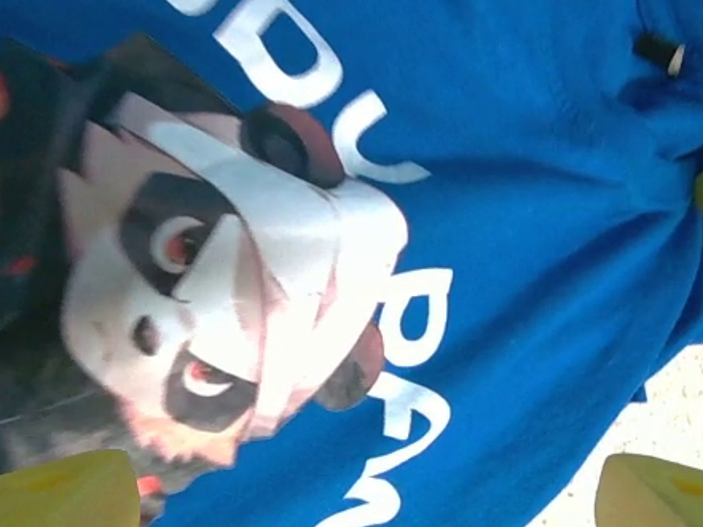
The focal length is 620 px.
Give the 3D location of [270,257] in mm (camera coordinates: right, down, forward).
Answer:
(-17, -1, 133)

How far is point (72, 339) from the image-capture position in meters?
0.116

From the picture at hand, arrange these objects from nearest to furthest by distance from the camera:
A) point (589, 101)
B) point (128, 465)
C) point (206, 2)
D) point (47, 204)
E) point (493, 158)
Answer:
point (128, 465)
point (47, 204)
point (206, 2)
point (493, 158)
point (589, 101)

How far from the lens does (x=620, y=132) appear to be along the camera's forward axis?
8.47 inches

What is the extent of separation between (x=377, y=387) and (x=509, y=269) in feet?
0.191

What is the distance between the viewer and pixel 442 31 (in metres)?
0.180

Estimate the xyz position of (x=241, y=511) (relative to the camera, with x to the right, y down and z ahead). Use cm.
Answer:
(-2.7, 6.0, 15.1)

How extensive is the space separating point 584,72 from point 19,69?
179 millimetres

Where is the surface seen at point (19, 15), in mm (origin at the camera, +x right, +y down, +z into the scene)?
(-65, -49, 121)

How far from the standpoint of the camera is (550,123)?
20.3 centimetres

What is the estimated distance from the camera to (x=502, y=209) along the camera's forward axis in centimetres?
18.5

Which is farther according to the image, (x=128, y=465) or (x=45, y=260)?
(x=45, y=260)

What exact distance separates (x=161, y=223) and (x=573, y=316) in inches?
5.60

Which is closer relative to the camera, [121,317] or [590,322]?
[121,317]

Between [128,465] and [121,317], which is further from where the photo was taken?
[121,317]

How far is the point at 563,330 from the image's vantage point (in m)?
0.206

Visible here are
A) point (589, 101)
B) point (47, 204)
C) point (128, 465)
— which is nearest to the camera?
point (128, 465)

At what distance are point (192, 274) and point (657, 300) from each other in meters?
0.183

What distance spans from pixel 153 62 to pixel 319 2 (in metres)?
0.051

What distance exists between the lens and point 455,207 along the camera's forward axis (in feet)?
0.575

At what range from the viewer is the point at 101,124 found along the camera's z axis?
119 millimetres

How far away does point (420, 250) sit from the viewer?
0.554 ft
